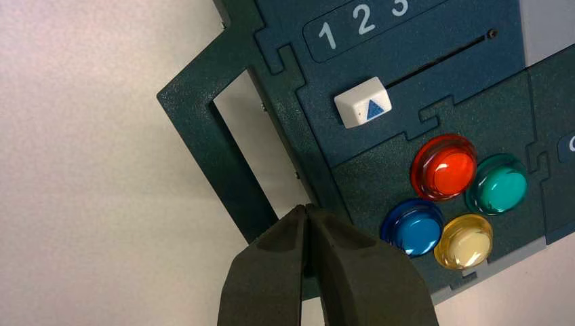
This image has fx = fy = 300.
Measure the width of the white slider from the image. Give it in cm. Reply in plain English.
Around 1.9 cm across.
